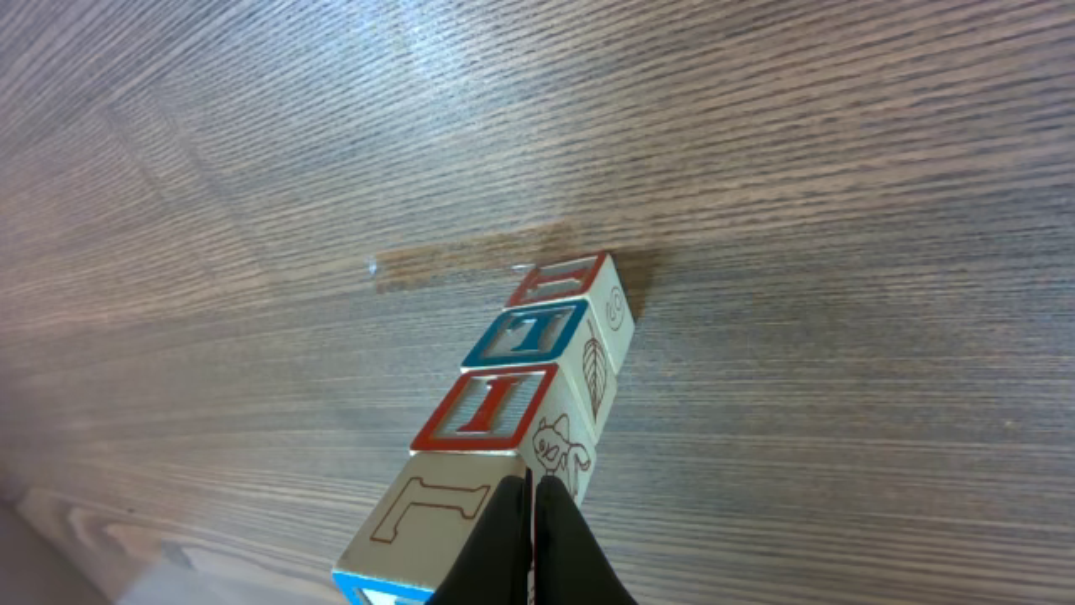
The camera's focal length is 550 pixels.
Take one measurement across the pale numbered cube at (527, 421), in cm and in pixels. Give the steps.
Physical span ≈ 3.9 cm
Edges: (445, 397), (593, 442)
Span in the image = sqrt((593 - 445)^2 + (442 - 397)^2) = 155 px
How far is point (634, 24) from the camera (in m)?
0.143
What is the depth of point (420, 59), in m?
0.169
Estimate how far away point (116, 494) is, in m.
0.474
